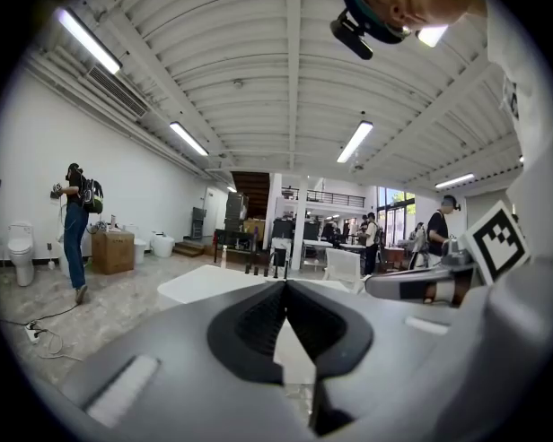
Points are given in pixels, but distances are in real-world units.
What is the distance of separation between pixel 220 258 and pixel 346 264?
3.140 m

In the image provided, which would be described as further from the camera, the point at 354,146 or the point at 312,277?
the point at 312,277

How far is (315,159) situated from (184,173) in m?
3.870

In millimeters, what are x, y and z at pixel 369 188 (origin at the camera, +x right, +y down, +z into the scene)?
(4094, -1413, 5100)

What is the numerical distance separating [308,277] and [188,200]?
13.909ft

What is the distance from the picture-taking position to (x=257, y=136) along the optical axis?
247.8 cm

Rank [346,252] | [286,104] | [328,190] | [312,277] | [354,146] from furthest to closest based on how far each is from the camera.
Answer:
1. [328,190]
2. [312,277]
3. [354,146]
4. [286,104]
5. [346,252]

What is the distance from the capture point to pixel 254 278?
1.269 m

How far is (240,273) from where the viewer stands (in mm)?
1332

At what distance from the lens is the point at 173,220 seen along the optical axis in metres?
3.438

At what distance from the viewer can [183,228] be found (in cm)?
389.3

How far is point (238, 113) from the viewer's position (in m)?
1.836

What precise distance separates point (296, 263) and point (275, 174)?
8.695ft

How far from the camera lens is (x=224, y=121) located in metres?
2.042

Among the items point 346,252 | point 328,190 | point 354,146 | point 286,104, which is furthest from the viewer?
point 328,190

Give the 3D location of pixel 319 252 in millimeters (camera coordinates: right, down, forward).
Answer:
(1176, 880, 3584)

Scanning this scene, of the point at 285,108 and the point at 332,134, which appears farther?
the point at 332,134

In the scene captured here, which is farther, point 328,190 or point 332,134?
point 328,190

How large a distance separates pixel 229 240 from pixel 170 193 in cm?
216.1

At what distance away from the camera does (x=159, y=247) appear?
2.640m

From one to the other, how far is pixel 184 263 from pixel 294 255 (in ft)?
8.612

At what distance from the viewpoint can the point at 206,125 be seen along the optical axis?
2.085m

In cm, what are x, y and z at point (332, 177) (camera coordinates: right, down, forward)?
(155.9, -120.2, 346.2)
